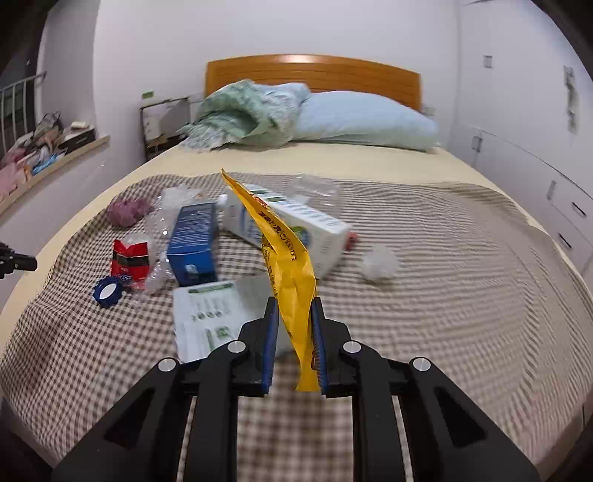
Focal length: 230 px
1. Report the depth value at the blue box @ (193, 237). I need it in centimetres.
About 28.2 centimetres from the camera.
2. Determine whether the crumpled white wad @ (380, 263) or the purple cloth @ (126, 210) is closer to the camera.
The crumpled white wad, by the look of it.
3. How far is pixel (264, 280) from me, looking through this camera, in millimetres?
Its depth is about 302 millimetres.
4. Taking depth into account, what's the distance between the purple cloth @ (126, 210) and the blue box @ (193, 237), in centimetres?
My estimate is 25.7 centimetres.
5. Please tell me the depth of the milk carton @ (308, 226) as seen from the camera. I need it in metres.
It's roughly 0.300 metres from the lens.
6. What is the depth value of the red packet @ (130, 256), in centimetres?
I'd say 26.8 centimetres.
